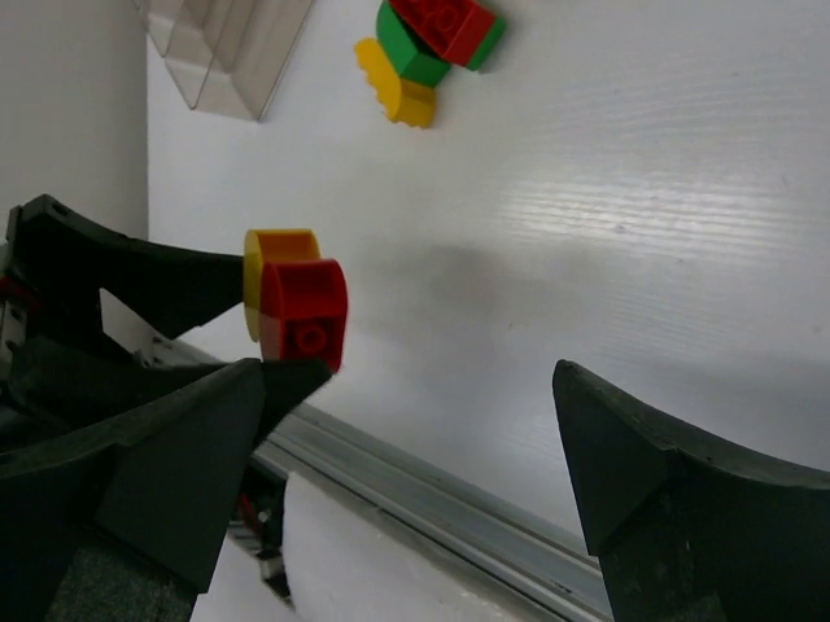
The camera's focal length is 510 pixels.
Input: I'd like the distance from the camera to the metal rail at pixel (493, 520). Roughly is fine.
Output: About 0.33 meters.
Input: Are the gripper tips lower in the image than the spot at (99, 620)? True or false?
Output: False.
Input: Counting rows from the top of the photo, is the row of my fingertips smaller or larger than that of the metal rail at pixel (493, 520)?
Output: Smaller.
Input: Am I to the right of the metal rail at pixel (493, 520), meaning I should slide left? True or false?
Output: False.
